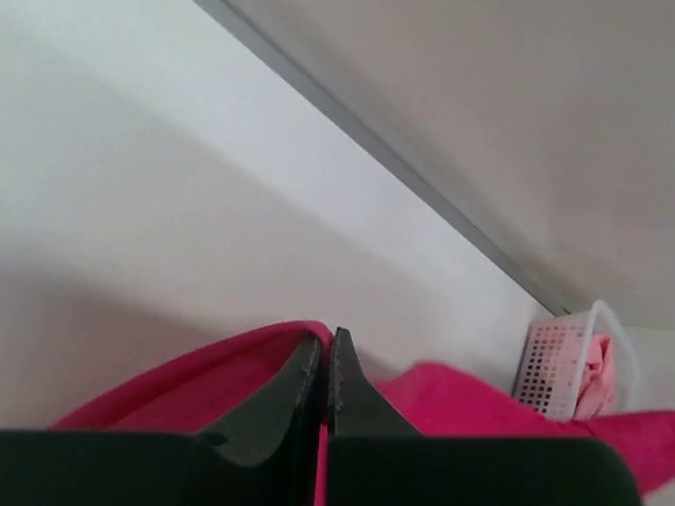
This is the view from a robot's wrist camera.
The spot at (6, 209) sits 31.7 centimetres from the camera.
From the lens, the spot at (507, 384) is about 76.2 centimetres away.
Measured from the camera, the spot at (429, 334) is 62.2 centimetres away.
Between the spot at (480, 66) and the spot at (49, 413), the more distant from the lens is the spot at (480, 66).
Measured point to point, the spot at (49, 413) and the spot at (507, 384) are 61.6 centimetres apart.
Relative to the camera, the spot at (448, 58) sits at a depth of 41.3 centimetres.
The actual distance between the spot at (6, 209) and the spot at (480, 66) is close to 34.1 centimetres.
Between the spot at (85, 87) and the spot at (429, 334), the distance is 43.4 centimetres.
